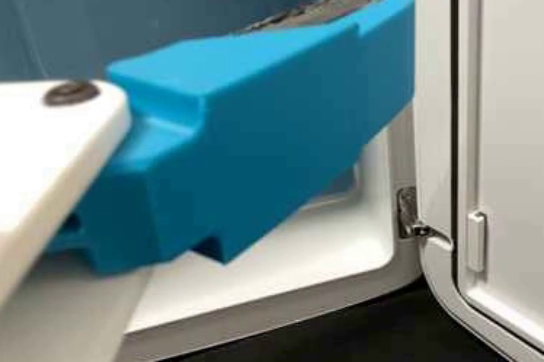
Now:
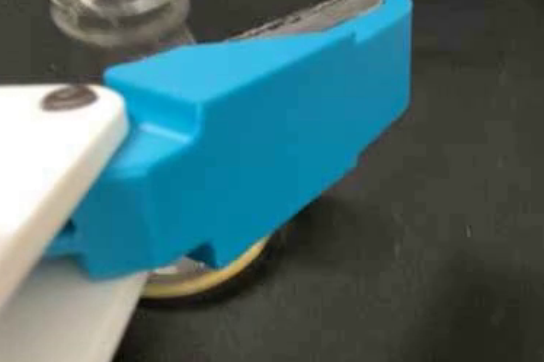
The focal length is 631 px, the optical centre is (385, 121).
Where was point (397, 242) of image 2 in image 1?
out of view
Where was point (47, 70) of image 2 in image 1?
out of view
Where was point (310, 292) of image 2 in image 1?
out of view
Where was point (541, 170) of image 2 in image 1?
out of view
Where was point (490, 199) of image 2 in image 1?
out of view
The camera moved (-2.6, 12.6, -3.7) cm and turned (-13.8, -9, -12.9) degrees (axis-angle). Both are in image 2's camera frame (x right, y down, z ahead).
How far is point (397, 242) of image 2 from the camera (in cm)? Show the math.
In image 1: out of view, so can't triangulate
Depth: about 26.9 cm
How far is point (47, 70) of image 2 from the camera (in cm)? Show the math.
In image 1: out of view, so can't triangulate
Depth: about 35.2 cm
